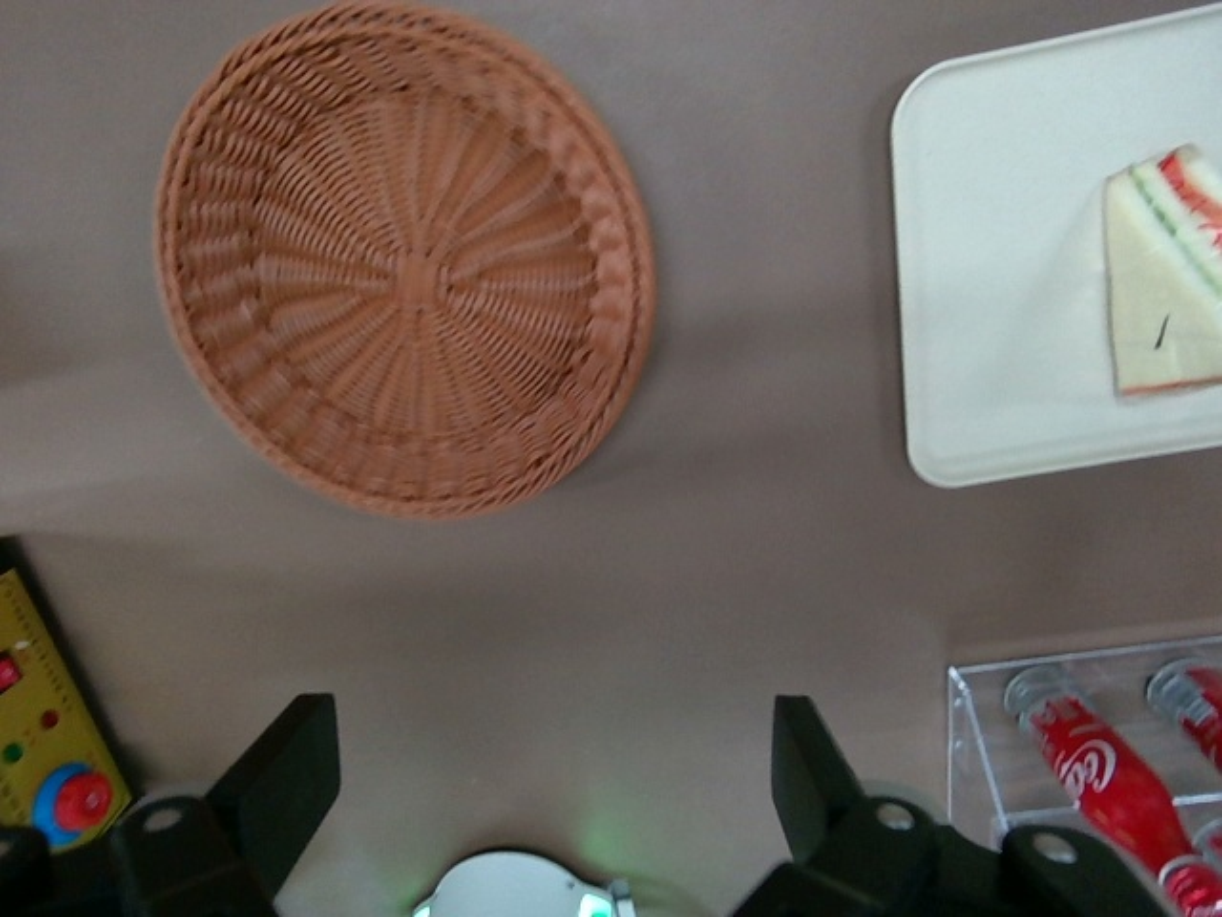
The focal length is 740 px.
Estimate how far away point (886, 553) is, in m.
0.543
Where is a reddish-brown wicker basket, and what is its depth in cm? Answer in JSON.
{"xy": [405, 258], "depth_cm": 46.5}
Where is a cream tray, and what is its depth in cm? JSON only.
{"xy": [993, 287], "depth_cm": 46.8}
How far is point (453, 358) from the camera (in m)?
0.486
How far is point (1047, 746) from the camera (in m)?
0.526
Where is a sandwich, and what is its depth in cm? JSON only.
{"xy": [1169, 277], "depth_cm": 45.6}
